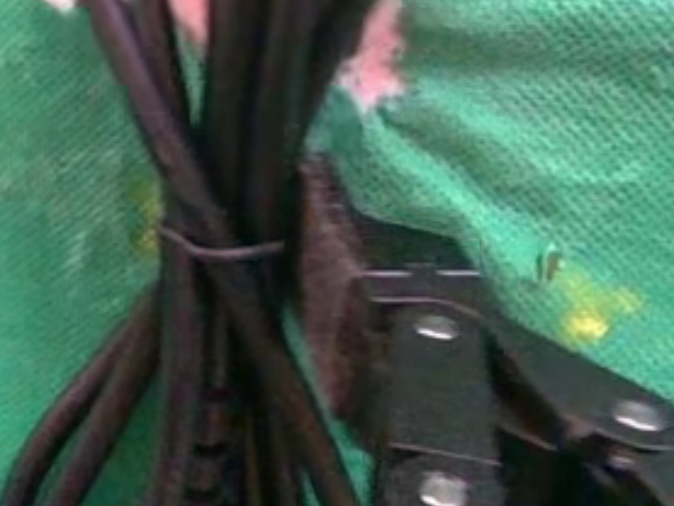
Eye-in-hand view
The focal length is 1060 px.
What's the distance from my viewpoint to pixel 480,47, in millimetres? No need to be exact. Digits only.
164
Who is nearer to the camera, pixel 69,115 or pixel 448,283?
pixel 448,283
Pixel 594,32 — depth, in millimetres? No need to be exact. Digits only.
163
